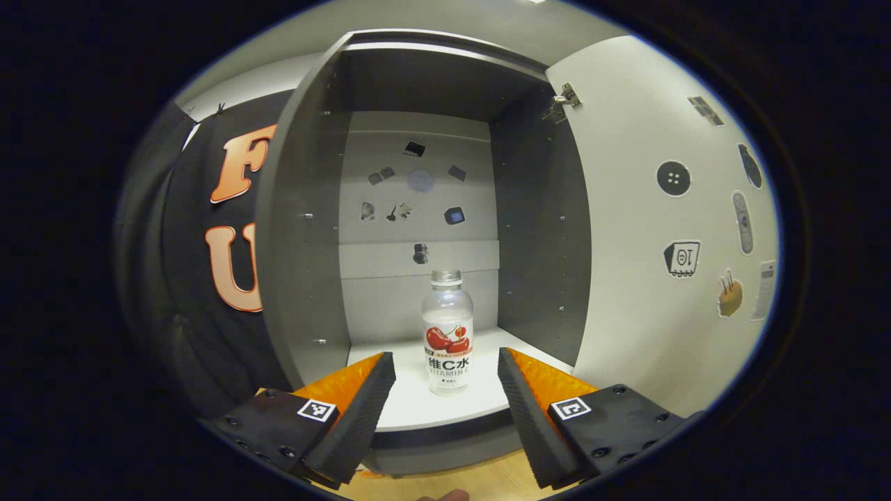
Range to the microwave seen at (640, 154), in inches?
Not in the image
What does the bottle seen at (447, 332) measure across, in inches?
2.3 in
